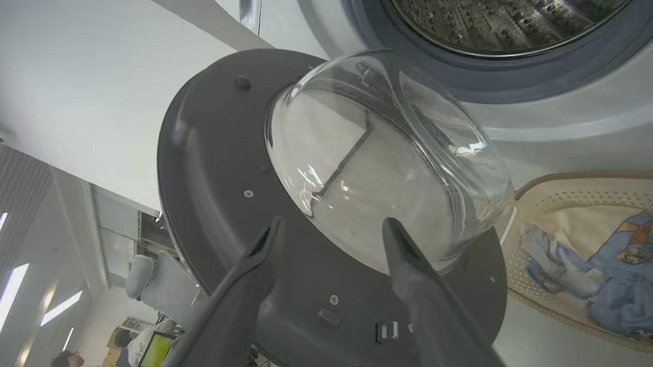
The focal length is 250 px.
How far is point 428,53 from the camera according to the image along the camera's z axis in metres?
0.373

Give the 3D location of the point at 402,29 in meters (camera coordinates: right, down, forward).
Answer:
(0.115, -0.229, 0.367)

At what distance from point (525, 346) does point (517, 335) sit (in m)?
0.022

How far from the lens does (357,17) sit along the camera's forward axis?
14.36 inches

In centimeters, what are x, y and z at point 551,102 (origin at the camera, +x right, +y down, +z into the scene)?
(29.5, -10.6, 31.4)

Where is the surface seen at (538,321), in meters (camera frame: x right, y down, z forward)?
(0.400, 0.256, 0.449)

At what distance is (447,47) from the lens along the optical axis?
36.2cm

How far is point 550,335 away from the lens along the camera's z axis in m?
0.424

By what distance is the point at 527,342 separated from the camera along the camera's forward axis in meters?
0.451

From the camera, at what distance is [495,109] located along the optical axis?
0.366 metres

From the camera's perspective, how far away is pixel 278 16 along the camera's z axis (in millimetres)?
428

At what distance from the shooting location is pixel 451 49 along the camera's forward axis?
36.1 centimetres

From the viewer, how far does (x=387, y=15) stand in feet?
1.178
